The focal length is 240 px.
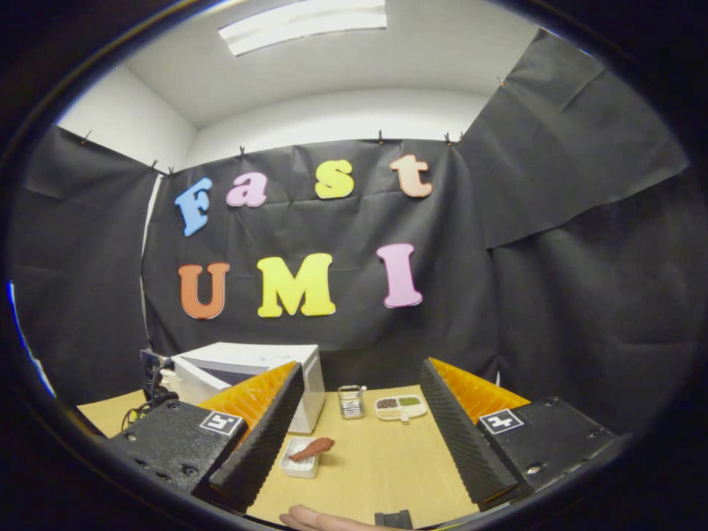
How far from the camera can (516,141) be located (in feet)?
2.072

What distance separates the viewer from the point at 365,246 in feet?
3.398

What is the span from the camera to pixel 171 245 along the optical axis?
103.4 centimetres

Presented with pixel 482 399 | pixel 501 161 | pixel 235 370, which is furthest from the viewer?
pixel 501 161

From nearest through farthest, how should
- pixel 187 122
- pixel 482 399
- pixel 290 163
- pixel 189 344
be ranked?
pixel 482 399
pixel 189 344
pixel 290 163
pixel 187 122

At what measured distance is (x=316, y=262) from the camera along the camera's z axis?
1.034 m

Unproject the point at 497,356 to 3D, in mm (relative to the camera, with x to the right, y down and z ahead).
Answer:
(667, 477, 873)

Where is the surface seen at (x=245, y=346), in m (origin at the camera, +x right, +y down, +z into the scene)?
(-0.430, 0.361, 0.817)

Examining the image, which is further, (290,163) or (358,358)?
(290,163)

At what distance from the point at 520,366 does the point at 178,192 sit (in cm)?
205.5

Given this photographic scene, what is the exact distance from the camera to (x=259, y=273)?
1.026m

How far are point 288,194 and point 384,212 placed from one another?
0.488 meters

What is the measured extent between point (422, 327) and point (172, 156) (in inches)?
95.96

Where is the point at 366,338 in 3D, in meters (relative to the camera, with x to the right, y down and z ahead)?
(0.051, 0.346, 0.949)

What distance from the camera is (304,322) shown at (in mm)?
975

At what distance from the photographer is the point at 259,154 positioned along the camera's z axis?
1.145 metres

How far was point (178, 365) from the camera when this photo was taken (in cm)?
50.0

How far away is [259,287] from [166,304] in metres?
0.612

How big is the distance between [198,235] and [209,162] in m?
0.569

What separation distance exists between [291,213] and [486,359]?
120.5 cm

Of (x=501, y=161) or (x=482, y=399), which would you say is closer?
(x=482, y=399)

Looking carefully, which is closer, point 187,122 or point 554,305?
point 554,305

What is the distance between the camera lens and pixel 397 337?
945 millimetres
